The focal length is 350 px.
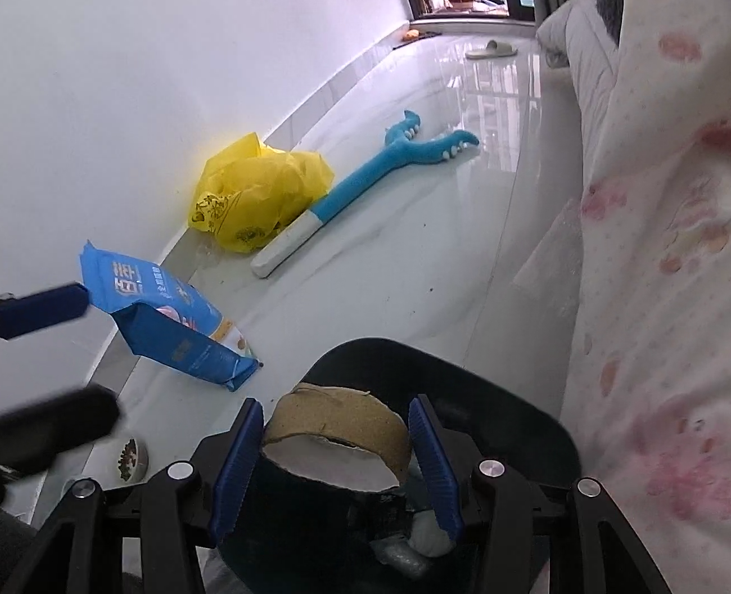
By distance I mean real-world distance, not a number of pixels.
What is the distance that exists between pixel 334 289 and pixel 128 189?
0.52 m

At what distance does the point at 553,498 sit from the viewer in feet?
0.22

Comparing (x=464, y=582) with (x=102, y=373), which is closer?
(x=464, y=582)

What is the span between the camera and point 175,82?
2.050 feet

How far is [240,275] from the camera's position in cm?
76.2

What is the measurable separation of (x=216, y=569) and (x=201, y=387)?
0.37m

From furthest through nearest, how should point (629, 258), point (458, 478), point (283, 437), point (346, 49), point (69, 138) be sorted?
1. point (346, 49)
2. point (69, 138)
3. point (629, 258)
4. point (283, 437)
5. point (458, 478)

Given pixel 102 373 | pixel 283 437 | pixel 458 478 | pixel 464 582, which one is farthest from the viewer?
pixel 102 373

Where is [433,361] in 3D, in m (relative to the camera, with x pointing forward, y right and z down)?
(0.241, 0.049, 0.046)

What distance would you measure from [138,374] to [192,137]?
603mm

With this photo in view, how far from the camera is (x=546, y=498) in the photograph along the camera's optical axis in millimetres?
66

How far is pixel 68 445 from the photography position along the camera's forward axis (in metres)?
0.06

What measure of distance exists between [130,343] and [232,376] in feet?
0.71

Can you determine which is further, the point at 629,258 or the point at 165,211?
the point at 165,211

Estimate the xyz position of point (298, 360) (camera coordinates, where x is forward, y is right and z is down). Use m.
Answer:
(0.602, -0.118, 0.114)

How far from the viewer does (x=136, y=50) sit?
1.648ft

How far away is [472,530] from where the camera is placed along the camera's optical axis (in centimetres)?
6.1

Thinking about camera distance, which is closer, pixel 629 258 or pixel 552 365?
pixel 629 258

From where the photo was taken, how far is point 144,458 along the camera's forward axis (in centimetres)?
54.7

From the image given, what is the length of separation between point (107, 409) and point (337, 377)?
211 millimetres

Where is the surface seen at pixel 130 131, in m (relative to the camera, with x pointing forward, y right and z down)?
(0.574, -0.510, -0.381)

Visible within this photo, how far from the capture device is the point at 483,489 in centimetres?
6.9

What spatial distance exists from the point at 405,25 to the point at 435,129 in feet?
3.90
